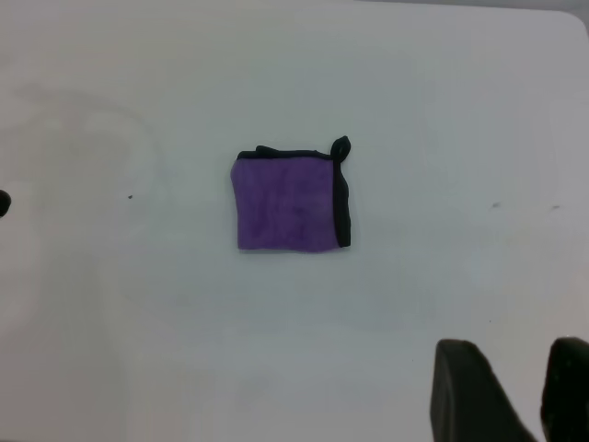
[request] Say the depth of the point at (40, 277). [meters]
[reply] Looks like 0.532 m.
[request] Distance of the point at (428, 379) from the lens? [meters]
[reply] About 0.484 m from the camera.
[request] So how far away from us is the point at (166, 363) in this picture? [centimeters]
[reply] Its depth is about 48.9 cm.
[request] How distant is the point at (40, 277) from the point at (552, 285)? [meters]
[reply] Around 0.482 m, point to point.
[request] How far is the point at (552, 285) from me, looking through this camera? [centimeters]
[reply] Depth: 53.1 cm.
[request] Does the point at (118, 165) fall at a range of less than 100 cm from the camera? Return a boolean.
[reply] True
